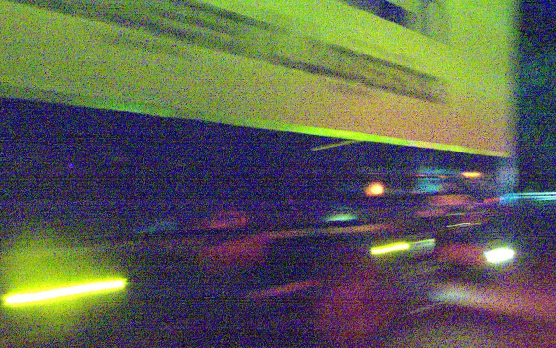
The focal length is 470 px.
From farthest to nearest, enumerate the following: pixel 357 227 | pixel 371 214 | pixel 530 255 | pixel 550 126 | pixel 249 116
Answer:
pixel 550 126 > pixel 530 255 > pixel 357 227 > pixel 371 214 > pixel 249 116

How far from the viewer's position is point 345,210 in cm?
374

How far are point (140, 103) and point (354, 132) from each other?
1.70 meters

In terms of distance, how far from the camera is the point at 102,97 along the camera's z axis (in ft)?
6.79

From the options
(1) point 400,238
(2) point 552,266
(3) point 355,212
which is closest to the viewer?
(3) point 355,212

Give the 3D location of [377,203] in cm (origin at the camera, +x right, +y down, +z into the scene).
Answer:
(81, 24, 404)

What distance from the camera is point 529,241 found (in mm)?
12692

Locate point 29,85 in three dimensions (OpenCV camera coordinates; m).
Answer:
(-1.03, -0.35, 1.88)

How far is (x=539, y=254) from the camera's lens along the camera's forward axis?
10.4 m

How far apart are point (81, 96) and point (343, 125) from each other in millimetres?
1861

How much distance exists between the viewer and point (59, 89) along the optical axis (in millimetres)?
1949

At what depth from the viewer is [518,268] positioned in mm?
8605

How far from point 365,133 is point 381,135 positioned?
0.66 feet

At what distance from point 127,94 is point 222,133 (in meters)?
0.64

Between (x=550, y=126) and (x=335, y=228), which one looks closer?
(x=335, y=228)

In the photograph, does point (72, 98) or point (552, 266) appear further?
point (552, 266)

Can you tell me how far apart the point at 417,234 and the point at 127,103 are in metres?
3.91

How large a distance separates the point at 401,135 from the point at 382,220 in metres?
1.05

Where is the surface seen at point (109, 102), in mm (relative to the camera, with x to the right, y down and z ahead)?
(-783, -317, 2131)

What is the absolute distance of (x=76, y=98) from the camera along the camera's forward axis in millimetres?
2029

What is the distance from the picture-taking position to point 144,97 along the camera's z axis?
89.8 inches

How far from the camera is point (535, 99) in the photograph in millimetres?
51278

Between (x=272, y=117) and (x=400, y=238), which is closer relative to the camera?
(x=272, y=117)
